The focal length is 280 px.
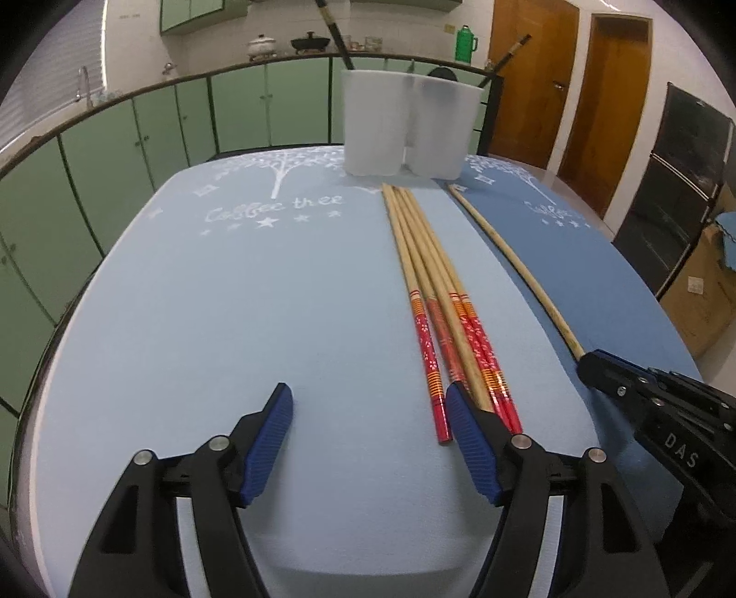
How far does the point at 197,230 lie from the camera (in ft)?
0.688

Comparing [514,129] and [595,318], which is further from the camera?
[514,129]

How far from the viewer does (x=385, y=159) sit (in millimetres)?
277

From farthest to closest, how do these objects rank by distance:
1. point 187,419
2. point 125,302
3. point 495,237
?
1. point 495,237
2. point 125,302
3. point 187,419

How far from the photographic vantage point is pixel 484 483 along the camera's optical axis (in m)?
0.068

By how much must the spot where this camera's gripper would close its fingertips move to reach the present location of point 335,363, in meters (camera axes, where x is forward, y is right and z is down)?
(0.006, -0.016, -0.010)

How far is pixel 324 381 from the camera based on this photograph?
0.425ft

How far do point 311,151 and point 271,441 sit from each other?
0.372 metres

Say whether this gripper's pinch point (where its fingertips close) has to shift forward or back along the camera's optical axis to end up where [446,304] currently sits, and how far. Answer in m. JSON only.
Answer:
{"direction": "forward", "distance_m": 0.030}

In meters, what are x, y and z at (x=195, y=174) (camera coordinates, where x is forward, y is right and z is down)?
(0.303, -0.240, -0.192)

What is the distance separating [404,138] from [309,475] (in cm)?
31.1

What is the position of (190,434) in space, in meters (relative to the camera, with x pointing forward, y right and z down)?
(0.104, -0.083, 0.057)

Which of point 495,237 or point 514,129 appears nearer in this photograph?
point 495,237

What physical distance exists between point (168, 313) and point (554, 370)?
0.790ft

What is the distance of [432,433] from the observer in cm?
11.5

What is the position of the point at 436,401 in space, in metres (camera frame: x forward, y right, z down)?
(0.122, 0.031, 0.041)

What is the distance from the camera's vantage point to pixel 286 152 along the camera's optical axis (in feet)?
1.109

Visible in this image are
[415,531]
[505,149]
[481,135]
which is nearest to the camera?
[415,531]

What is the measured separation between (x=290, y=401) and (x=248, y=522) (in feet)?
0.192

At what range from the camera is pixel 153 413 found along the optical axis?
0.349 feet

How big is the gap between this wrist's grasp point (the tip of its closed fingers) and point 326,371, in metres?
0.021

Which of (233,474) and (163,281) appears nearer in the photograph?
(233,474)

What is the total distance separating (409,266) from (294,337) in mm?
87

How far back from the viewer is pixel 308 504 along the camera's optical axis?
0.301 ft

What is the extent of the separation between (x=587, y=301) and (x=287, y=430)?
0.757 ft

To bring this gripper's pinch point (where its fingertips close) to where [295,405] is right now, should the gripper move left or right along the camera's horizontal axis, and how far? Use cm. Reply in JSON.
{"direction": "left", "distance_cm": 3.3}

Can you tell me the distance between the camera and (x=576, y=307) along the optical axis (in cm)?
17.3
